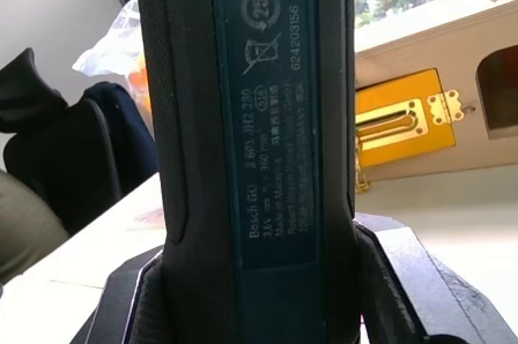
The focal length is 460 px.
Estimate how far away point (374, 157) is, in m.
0.319
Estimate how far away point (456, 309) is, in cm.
6.1
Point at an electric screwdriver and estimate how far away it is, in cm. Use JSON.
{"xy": [251, 92], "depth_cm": 6.4}
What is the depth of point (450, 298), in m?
0.062
